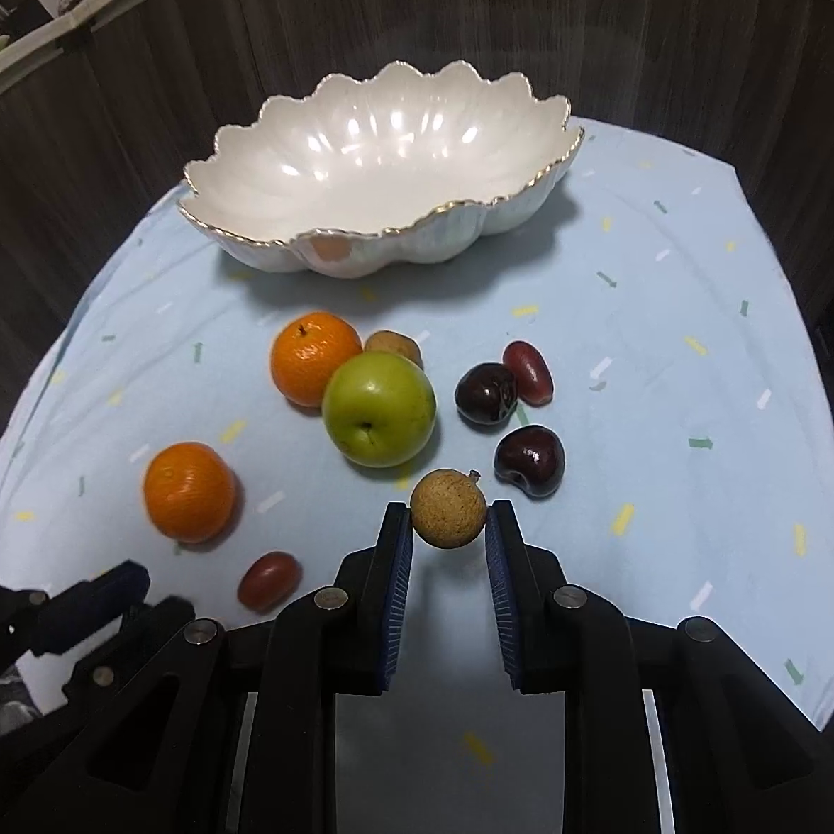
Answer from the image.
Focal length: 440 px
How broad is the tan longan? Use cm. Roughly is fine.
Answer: 2 cm
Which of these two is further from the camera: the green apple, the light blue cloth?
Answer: the light blue cloth
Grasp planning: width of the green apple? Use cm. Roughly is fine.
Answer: 5 cm
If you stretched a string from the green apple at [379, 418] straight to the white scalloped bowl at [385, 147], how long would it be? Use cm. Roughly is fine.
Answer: 30 cm
